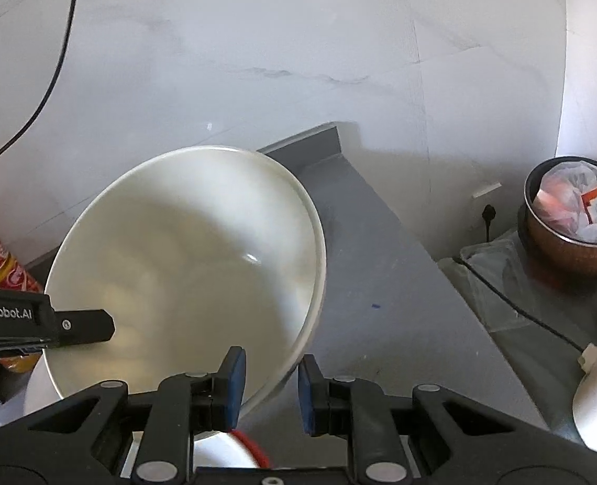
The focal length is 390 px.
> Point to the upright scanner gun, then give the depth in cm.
Not in the image.
> Locate the counter and estimate the distance from the camera (cm).
(376, 286), 39.0 cm
